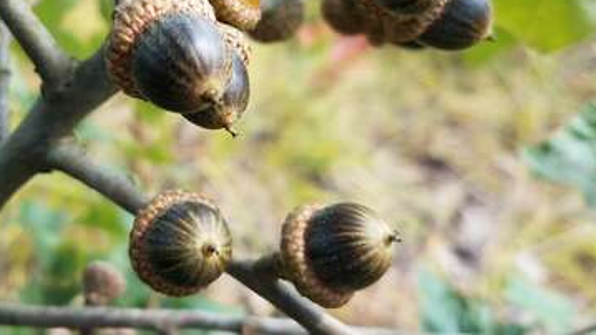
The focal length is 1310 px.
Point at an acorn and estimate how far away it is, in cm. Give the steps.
Position in the image: (336, 251)
Edge pixels: (281, 262), (399, 237)
Size in the image = √((399 - 281)² + (262 - 237)²) = 121 px
Physical size ≈ 1.4 cm
Distance from the camera = focal length · physical size / size in the image = 1310 · 1.4 / 121 = 15.2 cm
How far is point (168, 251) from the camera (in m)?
0.147
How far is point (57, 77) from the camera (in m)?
0.160
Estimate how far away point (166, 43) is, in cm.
13.7
